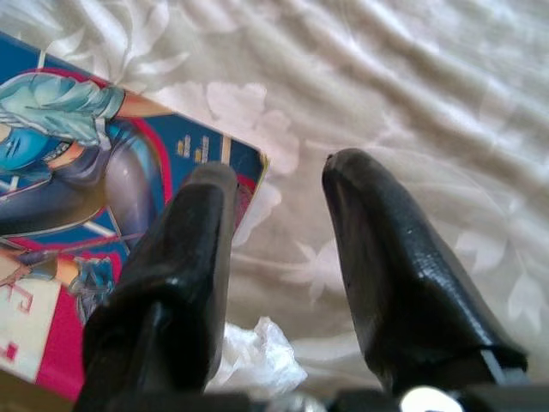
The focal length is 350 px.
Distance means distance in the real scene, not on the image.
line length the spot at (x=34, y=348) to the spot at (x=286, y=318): 12 cm
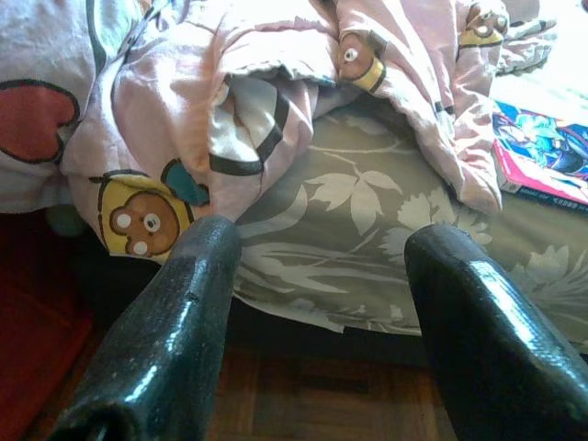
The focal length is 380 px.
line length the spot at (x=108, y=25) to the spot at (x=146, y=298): 30 cm
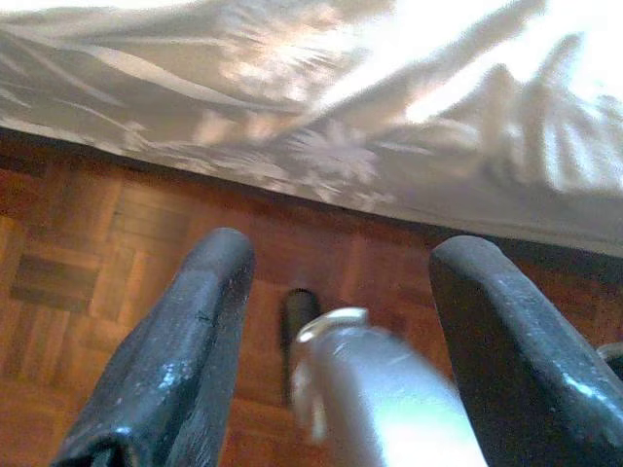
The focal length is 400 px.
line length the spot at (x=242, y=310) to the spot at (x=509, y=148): 27 cm
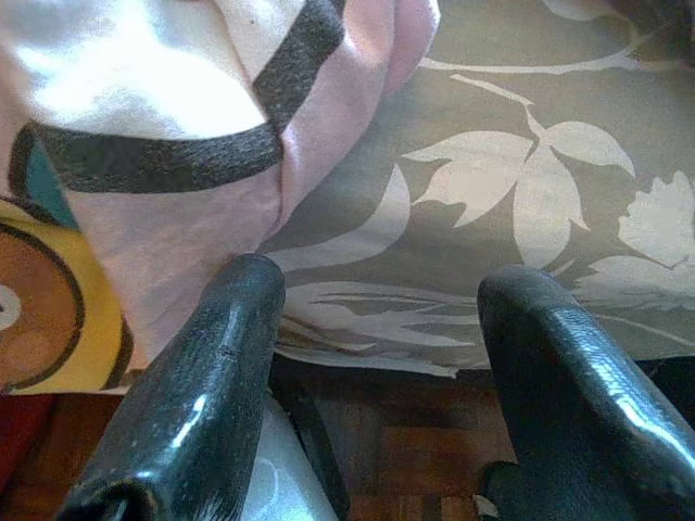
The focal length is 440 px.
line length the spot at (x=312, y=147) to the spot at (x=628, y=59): 13 cm
